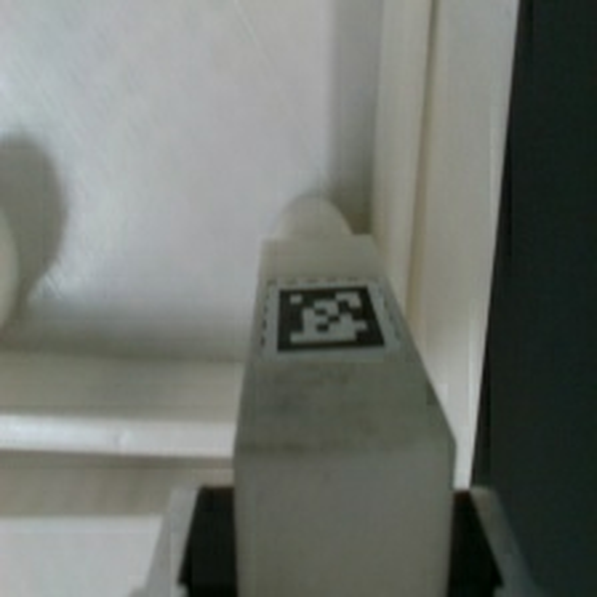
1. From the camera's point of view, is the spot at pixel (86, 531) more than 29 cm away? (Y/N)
N
